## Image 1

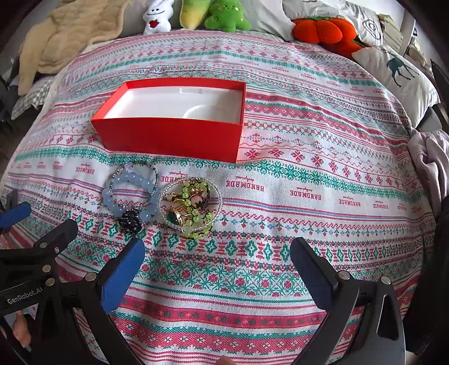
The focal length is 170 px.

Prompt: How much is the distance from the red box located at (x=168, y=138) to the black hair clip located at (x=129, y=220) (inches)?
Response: 3.7

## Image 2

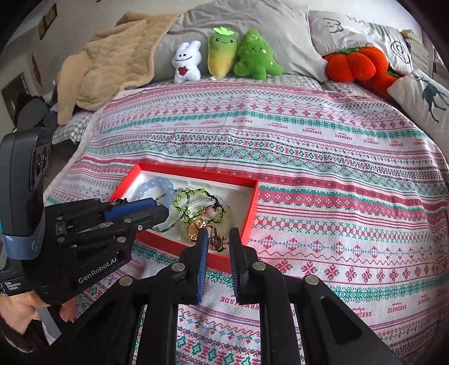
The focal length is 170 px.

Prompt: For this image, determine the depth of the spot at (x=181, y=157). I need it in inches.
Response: 11.8

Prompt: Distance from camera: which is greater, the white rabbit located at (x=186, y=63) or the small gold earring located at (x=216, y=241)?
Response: white rabbit

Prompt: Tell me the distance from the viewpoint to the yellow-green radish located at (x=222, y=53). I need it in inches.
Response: 18.6

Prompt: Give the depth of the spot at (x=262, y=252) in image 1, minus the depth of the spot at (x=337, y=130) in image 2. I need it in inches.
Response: -5.1

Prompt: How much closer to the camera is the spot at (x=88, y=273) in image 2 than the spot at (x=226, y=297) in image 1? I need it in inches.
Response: 1.8

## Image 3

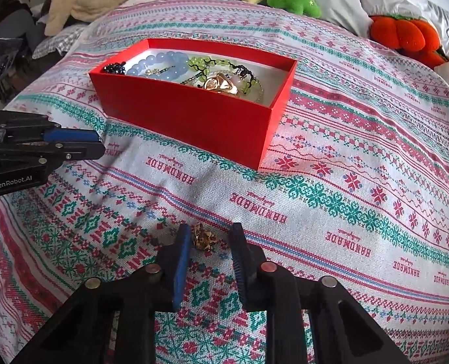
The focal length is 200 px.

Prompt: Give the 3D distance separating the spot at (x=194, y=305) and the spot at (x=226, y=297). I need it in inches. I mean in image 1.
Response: 1.1

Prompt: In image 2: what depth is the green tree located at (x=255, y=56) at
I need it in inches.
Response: 17.4

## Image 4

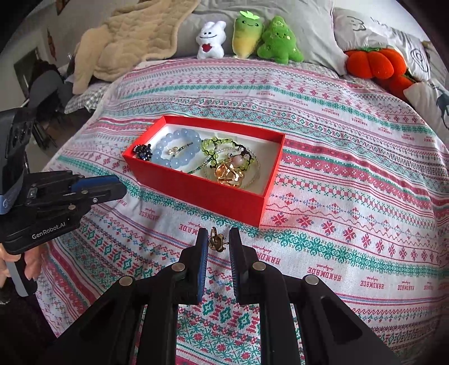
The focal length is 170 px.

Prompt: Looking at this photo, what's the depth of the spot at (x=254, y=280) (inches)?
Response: 2.7

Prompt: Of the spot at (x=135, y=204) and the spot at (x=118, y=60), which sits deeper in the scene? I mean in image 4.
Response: spot at (x=118, y=60)

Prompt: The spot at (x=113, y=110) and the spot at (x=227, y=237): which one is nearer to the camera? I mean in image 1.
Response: spot at (x=227, y=237)

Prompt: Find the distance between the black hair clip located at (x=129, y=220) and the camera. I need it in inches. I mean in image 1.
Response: 5.9

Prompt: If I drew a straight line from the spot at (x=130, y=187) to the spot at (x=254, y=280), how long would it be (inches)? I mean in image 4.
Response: 8.6

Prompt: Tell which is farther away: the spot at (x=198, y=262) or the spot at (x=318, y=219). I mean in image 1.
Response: spot at (x=318, y=219)

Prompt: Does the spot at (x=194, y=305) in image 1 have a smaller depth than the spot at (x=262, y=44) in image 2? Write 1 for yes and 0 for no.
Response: 1

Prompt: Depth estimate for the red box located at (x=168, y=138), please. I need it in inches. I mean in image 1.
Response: 6.7

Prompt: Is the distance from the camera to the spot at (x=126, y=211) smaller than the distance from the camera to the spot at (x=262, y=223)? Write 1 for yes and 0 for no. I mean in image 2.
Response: 1

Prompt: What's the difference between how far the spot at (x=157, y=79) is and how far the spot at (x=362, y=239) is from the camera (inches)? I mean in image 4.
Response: 12.2

